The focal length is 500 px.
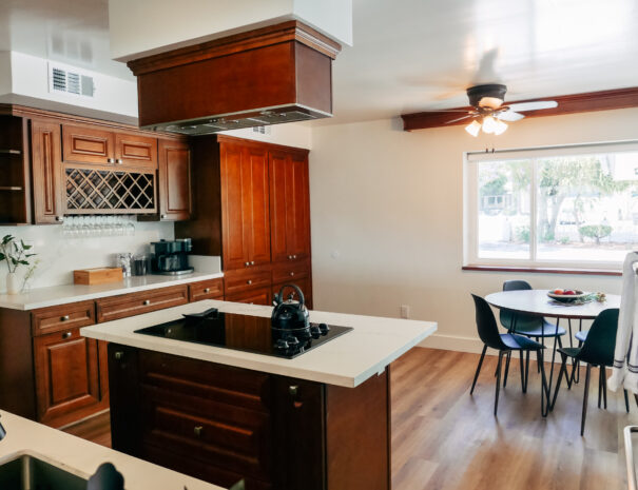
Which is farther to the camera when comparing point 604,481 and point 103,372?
point 103,372

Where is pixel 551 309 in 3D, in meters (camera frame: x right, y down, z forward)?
(1.58, 0.44, 3.42)

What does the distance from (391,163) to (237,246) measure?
189 centimetres

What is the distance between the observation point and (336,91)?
4164 mm

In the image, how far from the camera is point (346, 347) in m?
2.08

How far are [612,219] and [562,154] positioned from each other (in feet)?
2.46

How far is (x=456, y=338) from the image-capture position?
17.0 feet

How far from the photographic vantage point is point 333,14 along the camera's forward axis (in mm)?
2104

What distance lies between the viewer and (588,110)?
4.39m

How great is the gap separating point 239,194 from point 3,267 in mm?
2035

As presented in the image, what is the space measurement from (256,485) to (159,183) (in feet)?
10.1

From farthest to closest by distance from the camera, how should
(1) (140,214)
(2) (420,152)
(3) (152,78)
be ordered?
(2) (420,152) > (1) (140,214) > (3) (152,78)

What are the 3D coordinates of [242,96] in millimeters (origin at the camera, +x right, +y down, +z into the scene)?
(-317, -612, 2068)

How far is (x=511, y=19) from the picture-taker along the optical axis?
104 inches

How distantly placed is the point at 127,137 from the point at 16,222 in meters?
1.11

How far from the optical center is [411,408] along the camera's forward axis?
3686 millimetres

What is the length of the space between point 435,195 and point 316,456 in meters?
3.77

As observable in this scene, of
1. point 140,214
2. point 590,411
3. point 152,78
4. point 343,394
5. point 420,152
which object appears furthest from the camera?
point 420,152

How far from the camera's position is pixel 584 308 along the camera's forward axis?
3.46 metres

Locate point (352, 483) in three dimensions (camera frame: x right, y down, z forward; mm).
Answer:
(137, 967, 2039)

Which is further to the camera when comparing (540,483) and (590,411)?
(590,411)

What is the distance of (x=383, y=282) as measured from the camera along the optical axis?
5.57 m

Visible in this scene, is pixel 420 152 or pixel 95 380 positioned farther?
pixel 420 152
